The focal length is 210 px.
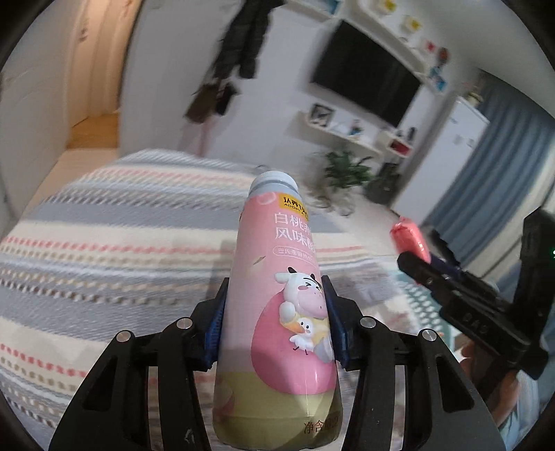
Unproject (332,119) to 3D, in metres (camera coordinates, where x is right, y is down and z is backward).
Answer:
(0.481, -0.946, -1.624)

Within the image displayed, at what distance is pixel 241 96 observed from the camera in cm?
131.7

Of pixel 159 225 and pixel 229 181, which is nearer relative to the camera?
pixel 159 225

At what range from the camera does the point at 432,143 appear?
5.794 feet

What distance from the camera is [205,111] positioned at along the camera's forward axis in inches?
41.55

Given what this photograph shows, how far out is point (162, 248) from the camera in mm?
189

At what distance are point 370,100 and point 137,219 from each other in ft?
6.36

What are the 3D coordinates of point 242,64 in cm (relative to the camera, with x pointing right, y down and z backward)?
(-18.0, -85.5, -84.7)

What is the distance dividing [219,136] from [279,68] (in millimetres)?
698

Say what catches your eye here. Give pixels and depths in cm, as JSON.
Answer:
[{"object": "striped blanket", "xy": [104, 249], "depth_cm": 15.7}, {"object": "pink bottle", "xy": [278, 312], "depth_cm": 8.1}]

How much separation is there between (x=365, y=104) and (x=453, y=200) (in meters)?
1.68

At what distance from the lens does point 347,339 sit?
0.236 ft

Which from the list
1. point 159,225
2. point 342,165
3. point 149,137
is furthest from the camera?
point 342,165

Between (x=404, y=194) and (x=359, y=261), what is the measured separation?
7.793 ft

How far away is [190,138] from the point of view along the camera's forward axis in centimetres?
144.1

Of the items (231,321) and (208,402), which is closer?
(231,321)

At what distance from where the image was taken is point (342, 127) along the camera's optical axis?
1690mm

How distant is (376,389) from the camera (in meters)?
0.04
